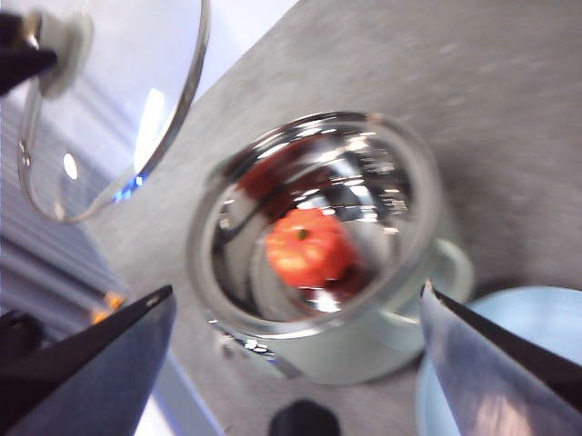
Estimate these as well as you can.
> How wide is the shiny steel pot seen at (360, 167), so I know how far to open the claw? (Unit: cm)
21.7 centimetres
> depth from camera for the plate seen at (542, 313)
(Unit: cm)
34.4 centimetres
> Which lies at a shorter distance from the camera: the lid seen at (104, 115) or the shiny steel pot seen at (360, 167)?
the lid
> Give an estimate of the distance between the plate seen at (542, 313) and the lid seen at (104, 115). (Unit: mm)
375 millimetres
